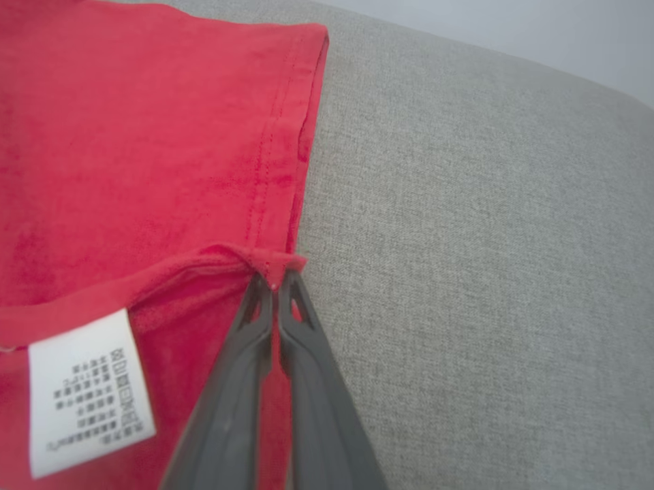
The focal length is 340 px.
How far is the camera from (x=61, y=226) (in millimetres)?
116

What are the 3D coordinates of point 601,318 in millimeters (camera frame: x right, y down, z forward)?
(125, 34, 160)

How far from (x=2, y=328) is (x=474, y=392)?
15.9 cm

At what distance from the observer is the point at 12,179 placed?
0.117 metres

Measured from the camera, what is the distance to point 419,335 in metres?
0.133

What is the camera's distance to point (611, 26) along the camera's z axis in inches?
15.82

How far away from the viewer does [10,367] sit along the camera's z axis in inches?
3.21

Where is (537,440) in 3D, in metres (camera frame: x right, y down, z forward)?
(0.078, 0.073, 0.125)

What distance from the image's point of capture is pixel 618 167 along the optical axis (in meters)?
0.231

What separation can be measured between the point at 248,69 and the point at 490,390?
19.2cm

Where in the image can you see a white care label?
(87,392)

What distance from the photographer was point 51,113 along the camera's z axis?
0.140 meters

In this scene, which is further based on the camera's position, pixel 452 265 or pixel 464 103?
pixel 464 103

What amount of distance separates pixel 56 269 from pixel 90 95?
94 millimetres

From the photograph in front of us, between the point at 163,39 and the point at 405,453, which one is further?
the point at 163,39

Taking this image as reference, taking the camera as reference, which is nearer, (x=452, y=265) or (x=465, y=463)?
(x=465, y=463)

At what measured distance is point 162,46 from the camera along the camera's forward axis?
18.3 centimetres

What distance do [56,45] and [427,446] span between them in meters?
0.255
